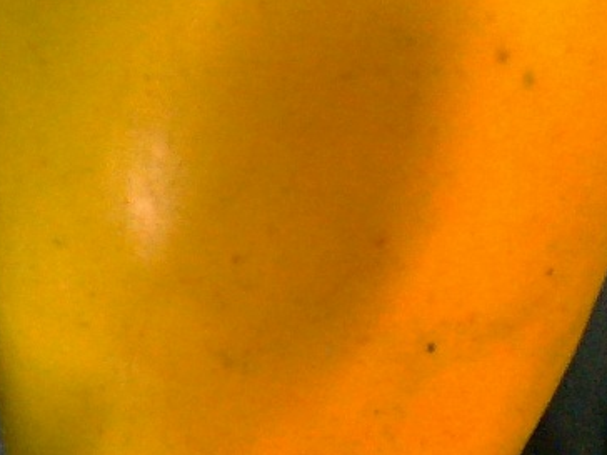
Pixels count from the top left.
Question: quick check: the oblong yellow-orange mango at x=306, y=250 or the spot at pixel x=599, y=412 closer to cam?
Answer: The oblong yellow-orange mango at x=306, y=250.

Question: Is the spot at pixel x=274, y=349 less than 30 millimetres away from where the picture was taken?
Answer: no

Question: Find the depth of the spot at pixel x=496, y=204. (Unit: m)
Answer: The camera is 0.052 metres from the spot at pixel x=496, y=204.

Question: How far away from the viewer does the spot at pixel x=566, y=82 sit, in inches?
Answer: The depth is 2.0 inches.

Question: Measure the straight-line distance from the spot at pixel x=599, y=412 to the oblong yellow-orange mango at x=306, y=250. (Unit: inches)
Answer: ~2.7 inches

